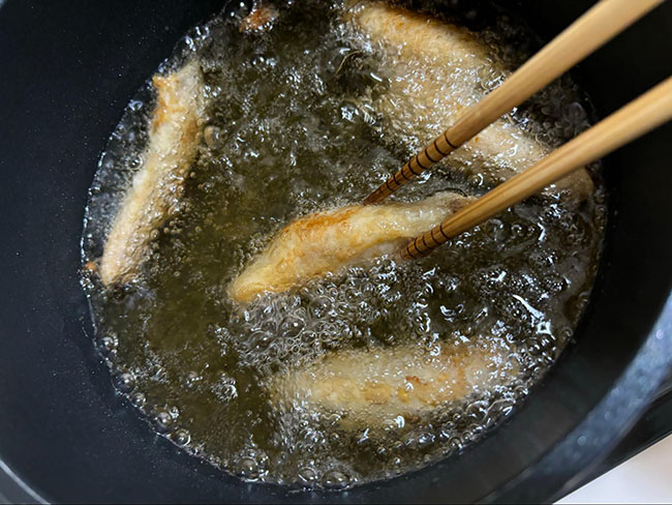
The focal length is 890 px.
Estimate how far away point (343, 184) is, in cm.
34.5
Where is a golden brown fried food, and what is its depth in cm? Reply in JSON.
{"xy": [395, 380], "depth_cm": 31.6}
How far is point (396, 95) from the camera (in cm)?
35.0
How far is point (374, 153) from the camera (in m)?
0.349
